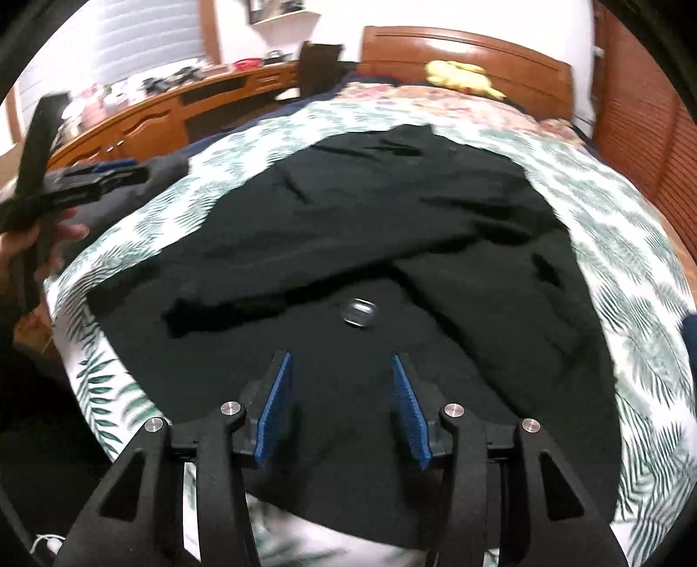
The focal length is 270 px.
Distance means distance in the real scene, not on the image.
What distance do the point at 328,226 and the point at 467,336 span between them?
15.9cm

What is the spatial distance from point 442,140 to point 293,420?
569 millimetres

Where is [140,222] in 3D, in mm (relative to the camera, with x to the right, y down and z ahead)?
(-341, -113, 350)

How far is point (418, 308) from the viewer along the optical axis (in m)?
0.199

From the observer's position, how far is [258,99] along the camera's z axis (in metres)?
1.366

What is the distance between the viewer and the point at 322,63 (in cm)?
108.7

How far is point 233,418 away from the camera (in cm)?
6.9

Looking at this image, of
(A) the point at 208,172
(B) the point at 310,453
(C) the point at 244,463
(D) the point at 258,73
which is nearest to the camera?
(C) the point at 244,463

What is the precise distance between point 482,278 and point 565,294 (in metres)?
0.081

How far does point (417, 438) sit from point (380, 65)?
2.039 m

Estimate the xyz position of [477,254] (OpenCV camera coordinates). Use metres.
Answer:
(0.136, -0.034, 0.242)

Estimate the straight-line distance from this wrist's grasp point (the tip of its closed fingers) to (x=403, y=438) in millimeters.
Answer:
59

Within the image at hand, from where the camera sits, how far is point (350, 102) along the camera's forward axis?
38.54 inches

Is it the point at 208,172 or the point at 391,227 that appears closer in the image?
the point at 391,227

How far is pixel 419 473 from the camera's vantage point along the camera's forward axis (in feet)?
0.379

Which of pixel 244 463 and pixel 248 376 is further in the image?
pixel 248 376

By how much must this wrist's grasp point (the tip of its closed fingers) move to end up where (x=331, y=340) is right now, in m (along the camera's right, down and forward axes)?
(-0.008, -0.001, 0.051)

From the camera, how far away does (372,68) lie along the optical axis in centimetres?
137.8

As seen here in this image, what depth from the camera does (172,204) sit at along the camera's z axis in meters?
0.390

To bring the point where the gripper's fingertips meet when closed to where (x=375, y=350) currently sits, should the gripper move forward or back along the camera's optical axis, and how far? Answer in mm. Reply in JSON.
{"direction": "forward", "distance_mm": 46}

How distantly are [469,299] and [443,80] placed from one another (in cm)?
158.9

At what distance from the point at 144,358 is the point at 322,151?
1.347ft

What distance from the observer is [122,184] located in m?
0.178

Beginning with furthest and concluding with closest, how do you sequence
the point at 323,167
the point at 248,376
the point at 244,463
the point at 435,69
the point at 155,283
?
the point at 435,69, the point at 323,167, the point at 155,283, the point at 248,376, the point at 244,463

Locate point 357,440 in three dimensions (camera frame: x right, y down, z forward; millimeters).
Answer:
(9, 84, 132)

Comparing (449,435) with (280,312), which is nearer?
(449,435)

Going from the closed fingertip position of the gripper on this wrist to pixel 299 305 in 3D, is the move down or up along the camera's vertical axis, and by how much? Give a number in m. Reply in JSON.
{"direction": "up", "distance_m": 0.024}
